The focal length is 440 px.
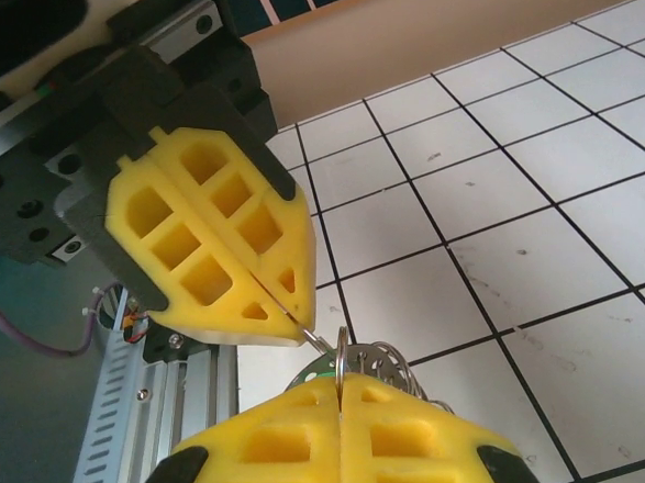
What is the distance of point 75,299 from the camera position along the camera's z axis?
48.6 centimetres

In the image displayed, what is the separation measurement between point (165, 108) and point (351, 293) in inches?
10.98

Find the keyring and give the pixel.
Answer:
(342, 359)

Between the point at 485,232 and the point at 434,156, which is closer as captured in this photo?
the point at 485,232

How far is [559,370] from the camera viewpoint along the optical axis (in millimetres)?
276

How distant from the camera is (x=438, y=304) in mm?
338

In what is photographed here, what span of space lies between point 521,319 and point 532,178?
0.158 meters

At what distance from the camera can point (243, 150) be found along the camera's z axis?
0.115 meters

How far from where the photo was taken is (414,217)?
411 millimetres

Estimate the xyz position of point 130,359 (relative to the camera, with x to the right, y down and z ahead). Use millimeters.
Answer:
(-175, 107, 396)

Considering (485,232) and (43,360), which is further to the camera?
(43,360)

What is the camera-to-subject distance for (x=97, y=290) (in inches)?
18.36

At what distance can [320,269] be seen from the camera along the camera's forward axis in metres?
0.404

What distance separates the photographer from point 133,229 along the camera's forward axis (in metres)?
0.109

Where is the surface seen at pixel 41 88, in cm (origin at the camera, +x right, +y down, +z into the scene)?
(-7.6, -4.1, 11.7)

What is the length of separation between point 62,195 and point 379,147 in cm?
43.5

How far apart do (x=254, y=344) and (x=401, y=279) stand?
25.8cm

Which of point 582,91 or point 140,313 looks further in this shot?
point 582,91
